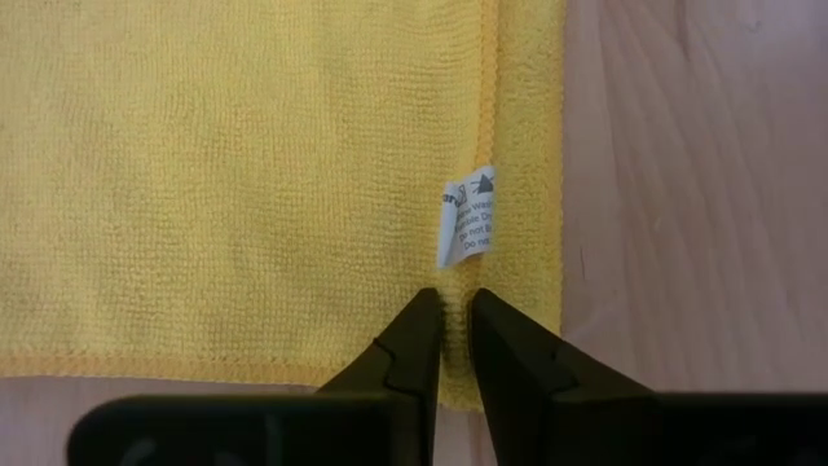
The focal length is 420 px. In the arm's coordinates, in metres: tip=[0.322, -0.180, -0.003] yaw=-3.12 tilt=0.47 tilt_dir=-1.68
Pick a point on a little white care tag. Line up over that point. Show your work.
Little white care tag: at (468, 215)
Going straight down, the gripper lands at: (453, 308)
Gap right in the picture ≈ 0.004 m
Gap up in the picture ≈ 0.025 m
Picture right, in the arm's axes = (cos(yaw), sin(yaw)) = (cos(-3.12), sin(-3.12)) = (-1.000, -0.022)
Picture up, in the arm's axes = (-sin(yaw), cos(yaw)) = (0.022, -1.000)
Move = gap right × picture right + gap up × picture up = 0.004 × (-1.000, -0.022) + 0.025 × (0.022, -1.000) = (-0.003, -0.025) m
New position = tip + move = (0.322, -0.180) + (-0.003, -0.025) = (0.319, -0.205) m
Distance to move = √((-0.003)² + (-0.025)²) = 0.025 m
Lined up already (within 0.02 m)? 0.025 ≥ 0.02, so no
